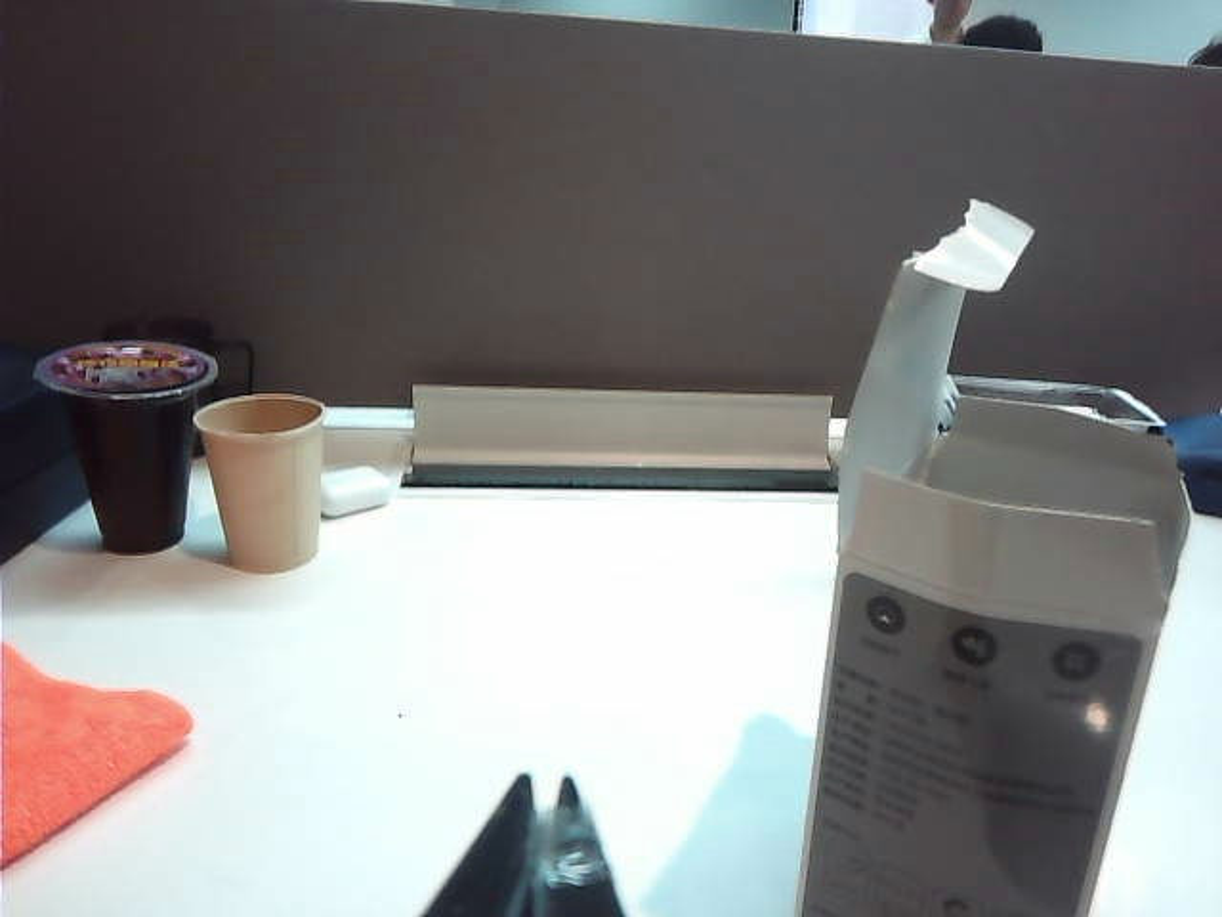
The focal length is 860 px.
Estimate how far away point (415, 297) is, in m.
0.734
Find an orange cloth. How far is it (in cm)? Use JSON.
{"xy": [75, 747], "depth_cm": 35.9}
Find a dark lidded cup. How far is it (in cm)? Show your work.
Position in the image: (136, 442)
Edge pixels: (126, 341), (126, 554)
Apparent size = 554 - 341 = 213 px
True size ≈ 13.5 cm
Depth = focal length * true size / apparent size = 860 * 13.5 / 213 = 54.5 cm
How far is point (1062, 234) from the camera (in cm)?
76.9
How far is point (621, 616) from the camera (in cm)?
51.3
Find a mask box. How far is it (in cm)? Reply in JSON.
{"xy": [991, 650], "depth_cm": 22.5}
